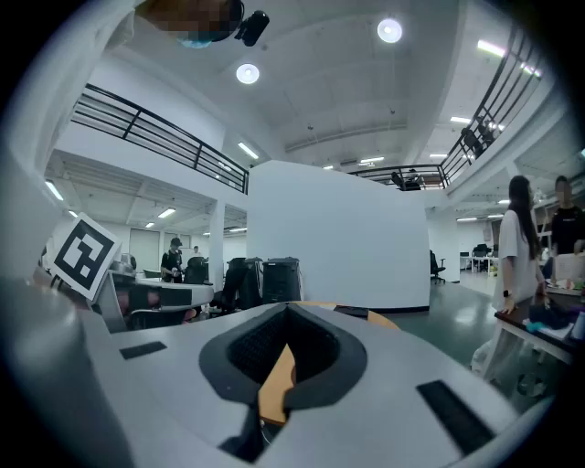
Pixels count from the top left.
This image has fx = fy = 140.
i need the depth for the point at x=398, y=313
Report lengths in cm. Somewhere near 188.8 centimetres.
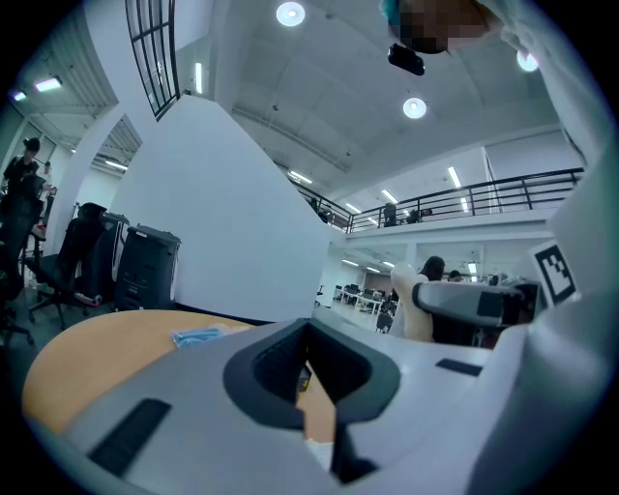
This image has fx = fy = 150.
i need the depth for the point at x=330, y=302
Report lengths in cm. Somewhere near 523.5 centimetres.
